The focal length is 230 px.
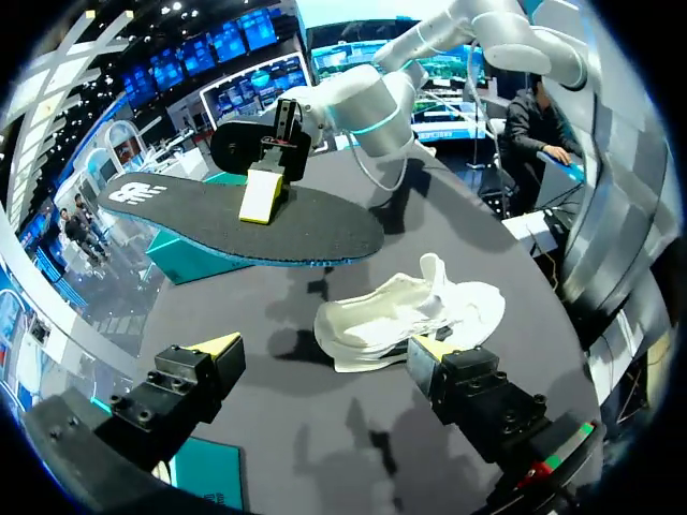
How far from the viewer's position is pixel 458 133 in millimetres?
2117

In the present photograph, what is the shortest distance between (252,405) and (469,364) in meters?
0.358

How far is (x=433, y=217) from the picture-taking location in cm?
51.2

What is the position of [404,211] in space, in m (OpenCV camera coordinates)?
(0.170, -0.113, 0.547)

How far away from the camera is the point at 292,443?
0.801ft

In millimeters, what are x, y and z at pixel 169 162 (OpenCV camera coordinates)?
(-4201, -2370, 4188)

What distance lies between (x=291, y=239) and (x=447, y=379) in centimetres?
11.7

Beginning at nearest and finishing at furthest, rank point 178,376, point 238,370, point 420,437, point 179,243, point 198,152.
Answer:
point 178,376 < point 238,370 < point 420,437 < point 179,243 < point 198,152

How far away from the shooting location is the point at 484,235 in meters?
0.434

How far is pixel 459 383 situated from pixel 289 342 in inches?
13.67

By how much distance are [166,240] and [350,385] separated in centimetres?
61.9

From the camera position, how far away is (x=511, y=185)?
1223 mm

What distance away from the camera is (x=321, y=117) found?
0.271m

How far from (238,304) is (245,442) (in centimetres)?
28.8

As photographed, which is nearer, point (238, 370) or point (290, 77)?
point (238, 370)

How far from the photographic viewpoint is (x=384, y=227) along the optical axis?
52.0 centimetres

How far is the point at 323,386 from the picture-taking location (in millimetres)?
305

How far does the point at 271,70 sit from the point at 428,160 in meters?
5.298

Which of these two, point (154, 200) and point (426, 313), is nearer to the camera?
point (154, 200)

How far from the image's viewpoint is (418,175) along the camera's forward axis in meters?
0.663

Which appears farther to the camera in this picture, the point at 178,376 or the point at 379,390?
the point at 379,390

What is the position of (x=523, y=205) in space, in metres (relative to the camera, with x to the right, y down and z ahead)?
(1.265, -0.349, 1.124)

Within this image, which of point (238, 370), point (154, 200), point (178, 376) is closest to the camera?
point (178, 376)
